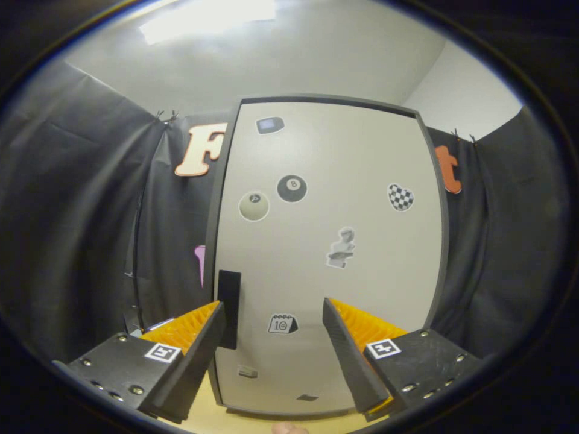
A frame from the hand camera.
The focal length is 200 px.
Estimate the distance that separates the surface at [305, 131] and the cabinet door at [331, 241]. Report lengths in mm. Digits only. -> 197
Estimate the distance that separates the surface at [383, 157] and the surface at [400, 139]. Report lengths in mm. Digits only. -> 68
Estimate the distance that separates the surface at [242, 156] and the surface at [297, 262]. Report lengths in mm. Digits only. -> 193
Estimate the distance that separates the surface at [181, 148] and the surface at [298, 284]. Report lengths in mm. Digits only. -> 891
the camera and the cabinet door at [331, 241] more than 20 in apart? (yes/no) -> No.
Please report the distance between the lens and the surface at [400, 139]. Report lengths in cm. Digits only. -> 28.4
